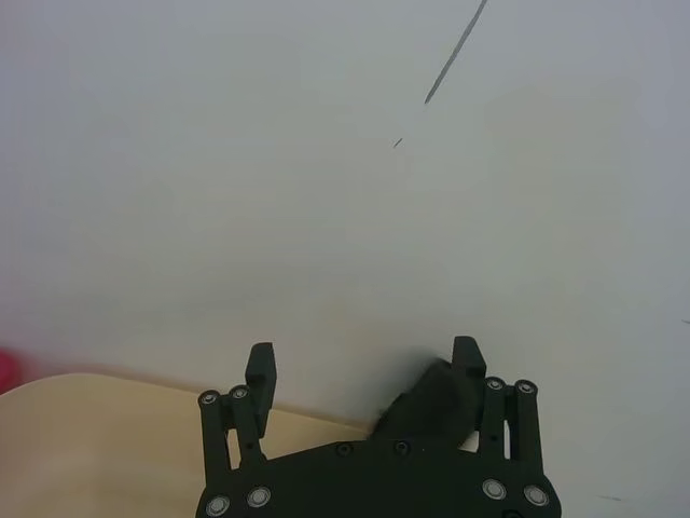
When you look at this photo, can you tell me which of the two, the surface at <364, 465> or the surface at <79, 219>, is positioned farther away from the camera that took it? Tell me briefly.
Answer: The surface at <79, 219>, by depth.
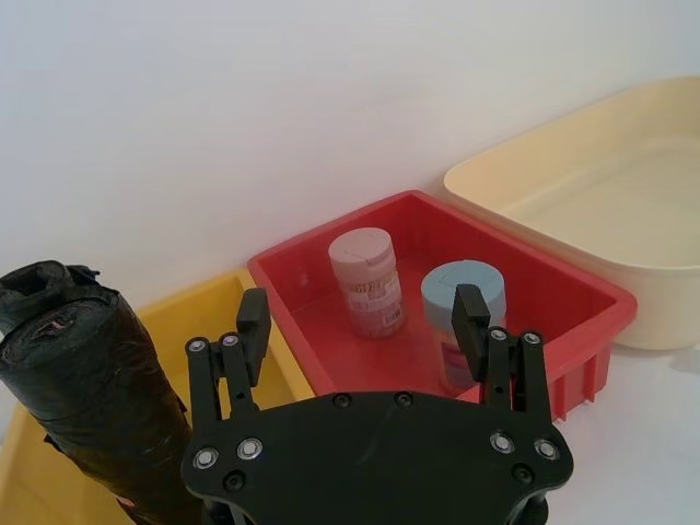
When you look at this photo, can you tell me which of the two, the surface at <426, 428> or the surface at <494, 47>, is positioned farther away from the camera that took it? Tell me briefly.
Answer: The surface at <494, 47>, by depth.
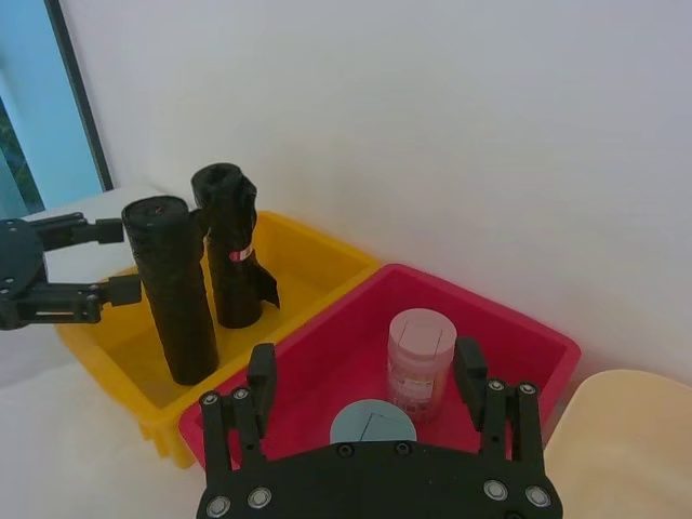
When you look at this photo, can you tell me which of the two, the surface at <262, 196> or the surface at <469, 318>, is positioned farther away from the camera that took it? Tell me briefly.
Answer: The surface at <262, 196>, by depth.
